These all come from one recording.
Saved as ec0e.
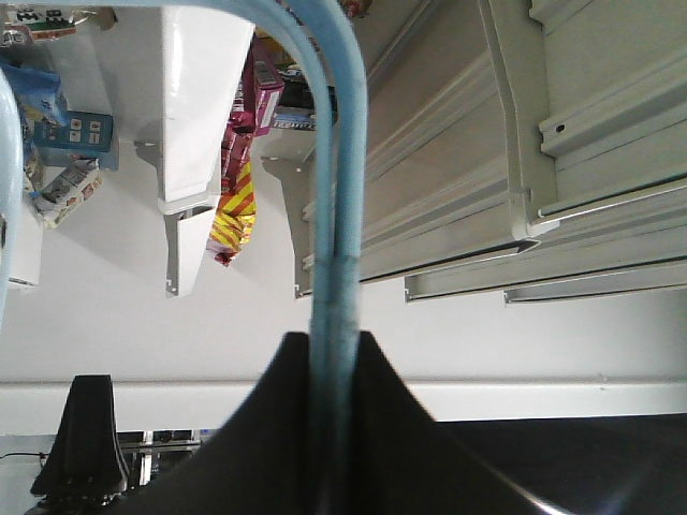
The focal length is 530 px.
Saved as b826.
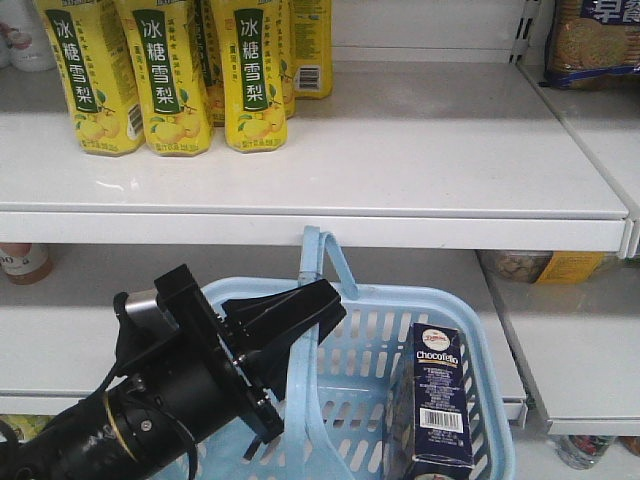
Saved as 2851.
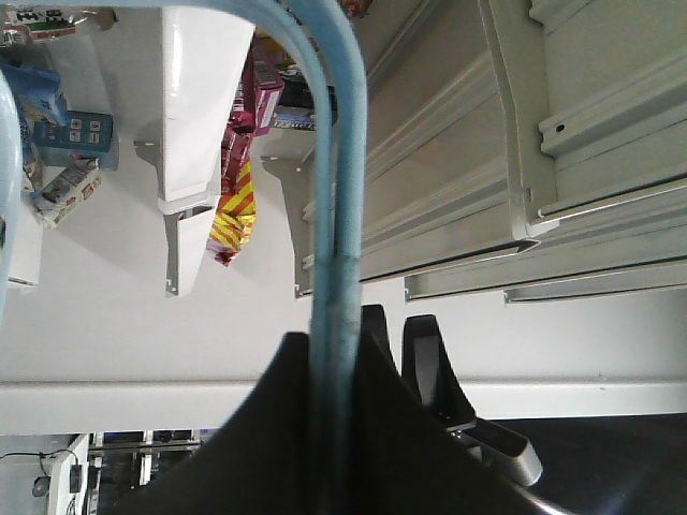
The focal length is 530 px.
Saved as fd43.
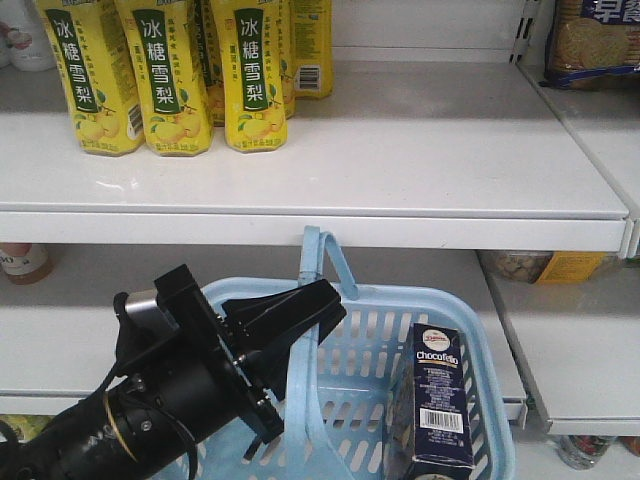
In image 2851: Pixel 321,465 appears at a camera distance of 89 mm.
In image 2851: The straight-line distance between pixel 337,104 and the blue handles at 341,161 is 11 mm.
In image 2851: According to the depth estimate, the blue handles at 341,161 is 104 mm from the camera.
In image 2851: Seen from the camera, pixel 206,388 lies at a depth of 1331 mm.
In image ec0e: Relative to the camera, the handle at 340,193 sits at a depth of 106 mm.
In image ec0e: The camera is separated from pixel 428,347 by 1508 mm.
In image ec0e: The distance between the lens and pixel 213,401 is 1326 mm.
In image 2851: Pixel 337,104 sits 102 mm from the camera.
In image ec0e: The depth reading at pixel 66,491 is 328 mm.
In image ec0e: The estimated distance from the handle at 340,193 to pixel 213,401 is 1330 mm.
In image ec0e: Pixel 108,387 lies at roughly 369 mm from the camera.
